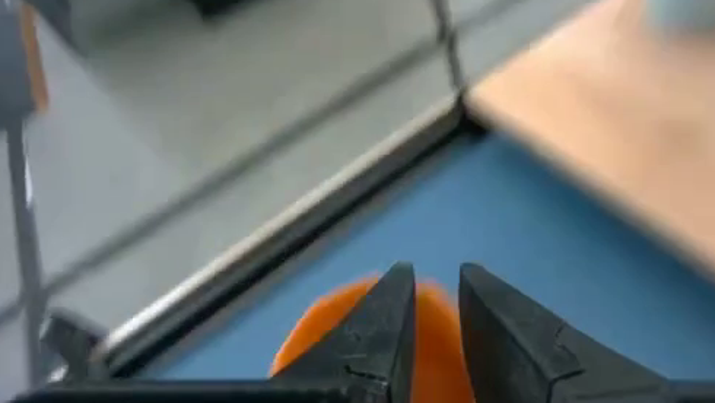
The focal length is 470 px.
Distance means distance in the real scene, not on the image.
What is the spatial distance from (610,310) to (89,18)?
3.116m

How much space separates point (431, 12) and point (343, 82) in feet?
1.619

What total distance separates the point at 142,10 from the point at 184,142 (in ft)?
4.118

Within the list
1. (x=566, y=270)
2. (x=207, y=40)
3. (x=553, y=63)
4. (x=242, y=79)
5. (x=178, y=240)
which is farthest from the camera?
(x=207, y=40)

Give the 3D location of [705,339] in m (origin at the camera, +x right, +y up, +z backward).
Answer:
(0.188, -0.075, -0.240)

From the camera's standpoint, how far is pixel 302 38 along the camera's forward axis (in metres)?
2.063

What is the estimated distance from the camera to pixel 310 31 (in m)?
2.080

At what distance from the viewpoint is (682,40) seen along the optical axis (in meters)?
0.305

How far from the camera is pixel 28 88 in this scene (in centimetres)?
247.3

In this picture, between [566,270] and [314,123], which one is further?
[314,123]

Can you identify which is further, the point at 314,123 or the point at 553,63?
the point at 314,123

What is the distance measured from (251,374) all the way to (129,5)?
3001mm

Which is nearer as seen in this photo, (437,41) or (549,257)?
(549,257)

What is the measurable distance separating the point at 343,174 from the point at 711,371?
0.872ft

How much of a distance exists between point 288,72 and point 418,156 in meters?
1.687

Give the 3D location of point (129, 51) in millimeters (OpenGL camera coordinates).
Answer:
(-1134, 747, -2435)

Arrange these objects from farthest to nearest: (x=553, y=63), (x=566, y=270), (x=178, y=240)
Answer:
(x=178, y=240) → (x=553, y=63) → (x=566, y=270)

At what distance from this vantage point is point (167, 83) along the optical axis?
84.97 inches

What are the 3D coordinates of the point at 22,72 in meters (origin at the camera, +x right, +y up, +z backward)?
(-1.756, 0.680, -2.604)

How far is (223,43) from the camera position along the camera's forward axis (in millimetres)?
2231

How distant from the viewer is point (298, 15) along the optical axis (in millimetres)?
2192

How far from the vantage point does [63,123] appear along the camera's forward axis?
2.194 meters

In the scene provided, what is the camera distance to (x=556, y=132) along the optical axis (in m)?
0.291
